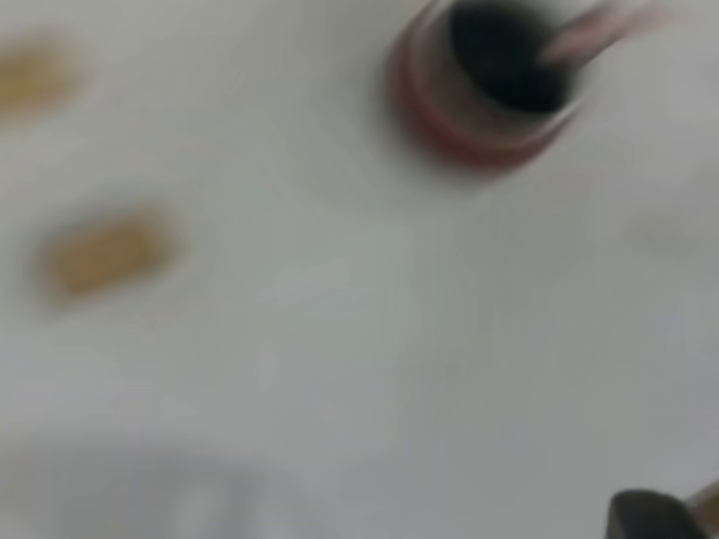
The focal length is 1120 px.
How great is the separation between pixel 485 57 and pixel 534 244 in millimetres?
115

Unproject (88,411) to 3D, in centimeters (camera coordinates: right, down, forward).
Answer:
(-13.2, 7.0, 55.0)

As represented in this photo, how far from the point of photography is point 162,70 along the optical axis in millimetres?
591

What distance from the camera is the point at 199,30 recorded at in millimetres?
599

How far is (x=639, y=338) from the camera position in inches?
24.08

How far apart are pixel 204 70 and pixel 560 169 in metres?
0.200

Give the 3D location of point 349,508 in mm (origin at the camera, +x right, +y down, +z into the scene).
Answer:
(-5, 121, 564)

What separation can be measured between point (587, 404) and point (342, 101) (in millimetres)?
209

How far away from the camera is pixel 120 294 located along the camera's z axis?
564mm

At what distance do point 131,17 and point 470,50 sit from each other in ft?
0.591

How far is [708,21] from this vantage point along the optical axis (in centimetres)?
65.7

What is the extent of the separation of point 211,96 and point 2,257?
0.440ft

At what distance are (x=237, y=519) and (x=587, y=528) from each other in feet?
0.604

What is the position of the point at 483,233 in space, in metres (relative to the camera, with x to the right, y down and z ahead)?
(0.067, -0.019, 0.606)

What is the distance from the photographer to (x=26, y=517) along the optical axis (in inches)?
21.09

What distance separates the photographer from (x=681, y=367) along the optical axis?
0.613 metres

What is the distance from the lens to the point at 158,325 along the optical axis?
1.852 feet

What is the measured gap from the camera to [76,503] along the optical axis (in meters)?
0.541
